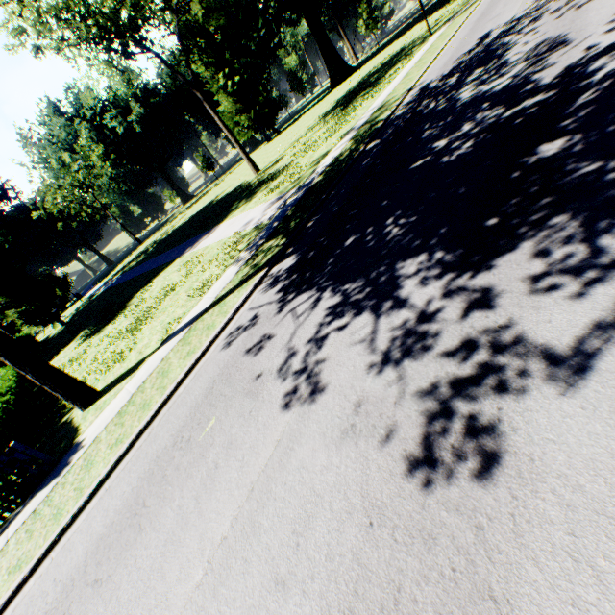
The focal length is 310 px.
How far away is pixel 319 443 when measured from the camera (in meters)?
4.23

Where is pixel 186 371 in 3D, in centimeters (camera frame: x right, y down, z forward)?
(-320, 169, 815)

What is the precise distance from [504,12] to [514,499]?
24632 millimetres

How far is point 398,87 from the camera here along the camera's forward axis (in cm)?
1889

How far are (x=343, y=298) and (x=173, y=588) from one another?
16.9 feet

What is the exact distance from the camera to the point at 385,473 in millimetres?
3451

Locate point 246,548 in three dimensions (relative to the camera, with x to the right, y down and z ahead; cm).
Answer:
(-75, 295, 377)

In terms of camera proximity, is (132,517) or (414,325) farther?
(132,517)

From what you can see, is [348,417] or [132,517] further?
[132,517]

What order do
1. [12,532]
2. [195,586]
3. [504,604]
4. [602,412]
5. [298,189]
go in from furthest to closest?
1. [298,189]
2. [12,532]
3. [195,586]
4. [602,412]
5. [504,604]

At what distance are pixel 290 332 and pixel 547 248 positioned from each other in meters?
4.63

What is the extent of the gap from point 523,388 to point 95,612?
257 inches

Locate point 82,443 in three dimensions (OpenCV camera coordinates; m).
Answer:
(-6.47, 3.90, 8.83)

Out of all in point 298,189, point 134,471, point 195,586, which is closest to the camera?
point 195,586

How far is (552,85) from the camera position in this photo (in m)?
7.66

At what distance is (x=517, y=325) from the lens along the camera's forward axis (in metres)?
3.78

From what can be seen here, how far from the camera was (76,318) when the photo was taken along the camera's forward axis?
36031mm

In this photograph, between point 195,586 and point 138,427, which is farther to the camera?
point 138,427

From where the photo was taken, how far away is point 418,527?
9.62ft

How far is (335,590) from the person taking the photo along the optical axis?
9.66ft

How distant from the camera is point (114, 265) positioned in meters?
68.9

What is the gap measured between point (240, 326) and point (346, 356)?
13.5 feet

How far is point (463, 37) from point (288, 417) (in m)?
24.5
